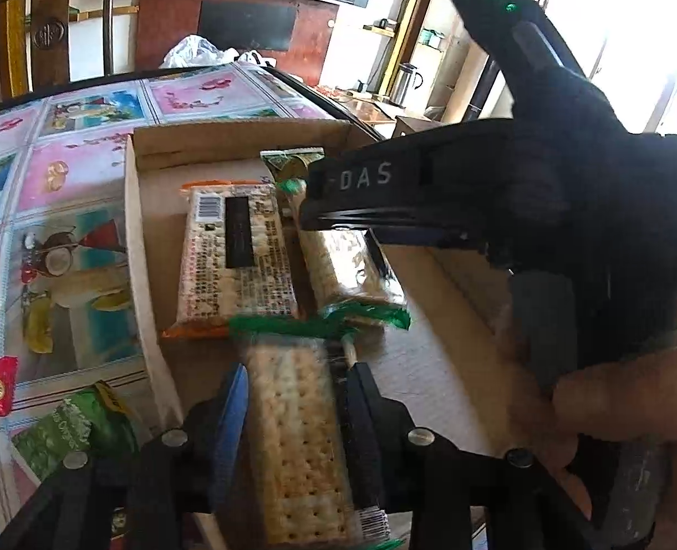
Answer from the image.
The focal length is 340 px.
<question>is the orange-ended cracker pack seen at (233, 259) nearer to camera compared to the patterned tablecloth seen at (79, 176)
True or false?</question>
<answer>true</answer>
<question>Depth estimate for the green-ended cracker pack seen at (300, 436), please.</question>
<answer>11.5 cm</answer>
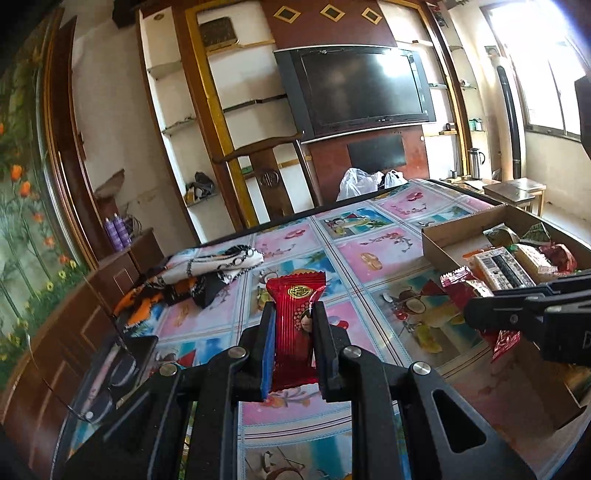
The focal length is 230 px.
<question>is the red candy packet seen at (295, 307) nearer to camera compared to pixel (164, 201)
True or false?</question>
<answer>true</answer>
<question>Depth estimate for pixel (122, 313), please.</question>
<answer>34.3 cm</answer>
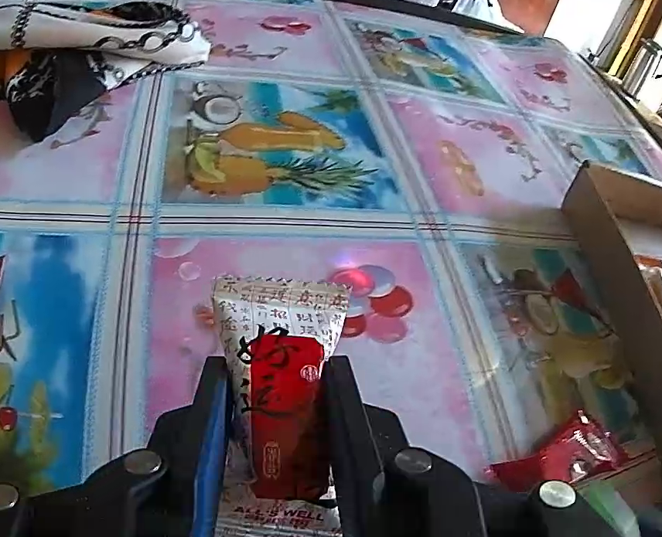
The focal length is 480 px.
<question>is the red-and-white snack packet seen at (284, 383) nearer to camera compared to the red snack packet seen at (563, 453)
True or false?</question>
<answer>true</answer>
<question>Depth estimate for the cardboard box seen at (602, 221), please.</question>
<answer>25.6 cm</answer>
